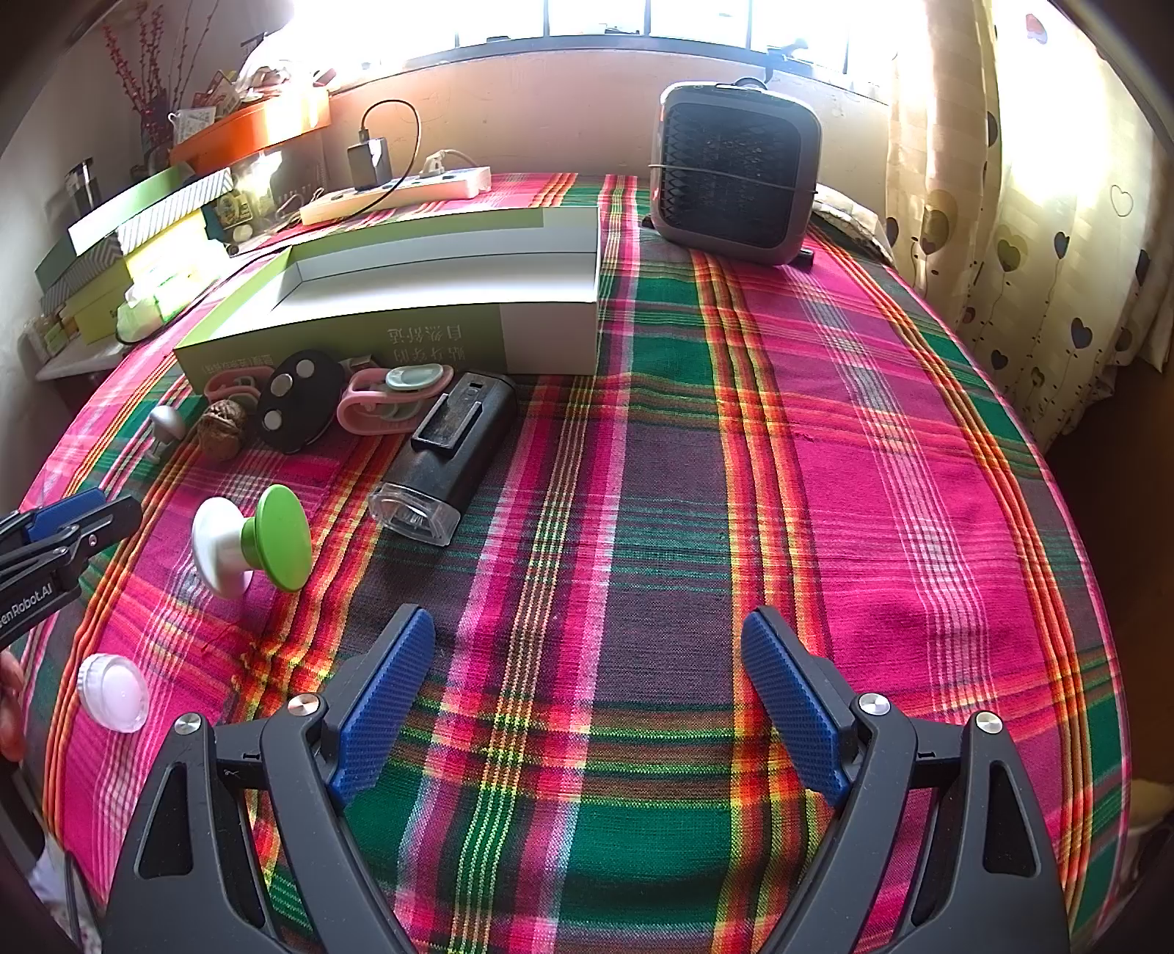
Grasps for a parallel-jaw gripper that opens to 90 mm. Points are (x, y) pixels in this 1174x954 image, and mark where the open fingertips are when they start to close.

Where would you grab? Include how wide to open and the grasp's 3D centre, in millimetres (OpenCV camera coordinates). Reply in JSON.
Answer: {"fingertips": [[325, 438], [539, 417]], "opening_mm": 87, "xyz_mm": [-59, -24, 160]}

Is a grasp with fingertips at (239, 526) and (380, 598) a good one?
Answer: No

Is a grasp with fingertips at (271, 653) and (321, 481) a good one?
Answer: Yes

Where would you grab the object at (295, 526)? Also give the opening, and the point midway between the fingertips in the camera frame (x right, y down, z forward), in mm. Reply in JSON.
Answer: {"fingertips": [[262, 661], [335, 473]], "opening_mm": 71, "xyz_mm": [-90, 21, 120]}

